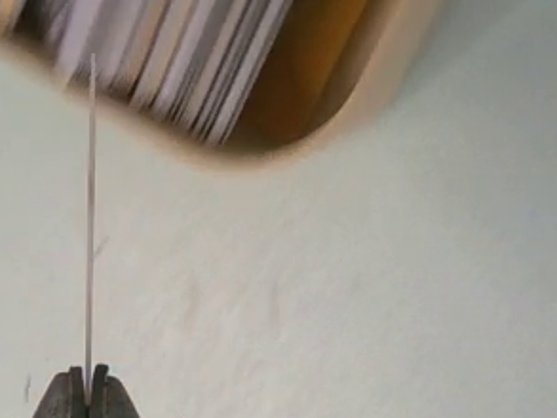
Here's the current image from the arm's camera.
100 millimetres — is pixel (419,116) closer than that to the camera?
No
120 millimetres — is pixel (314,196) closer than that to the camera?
No
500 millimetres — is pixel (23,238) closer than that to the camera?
Yes
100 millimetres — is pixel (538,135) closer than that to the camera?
No
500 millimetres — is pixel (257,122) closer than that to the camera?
Yes
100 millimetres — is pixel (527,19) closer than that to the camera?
No
